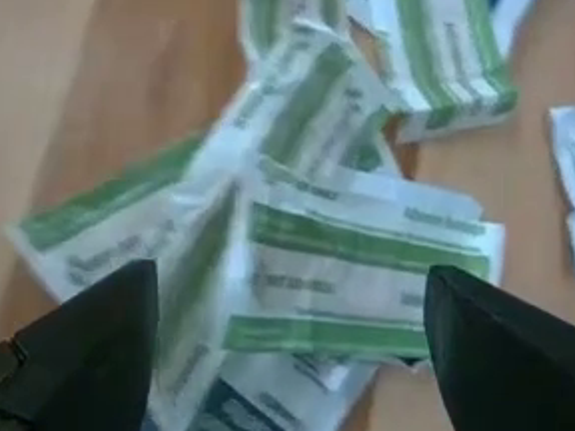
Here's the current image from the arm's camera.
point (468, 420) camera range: 0.095 m
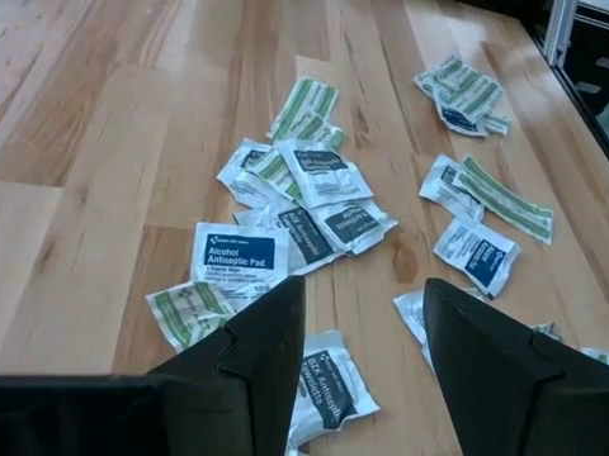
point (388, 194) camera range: 0.286 m
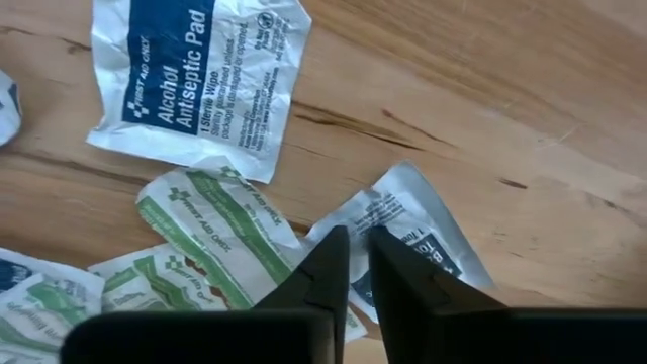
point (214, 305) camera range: 0.107 m
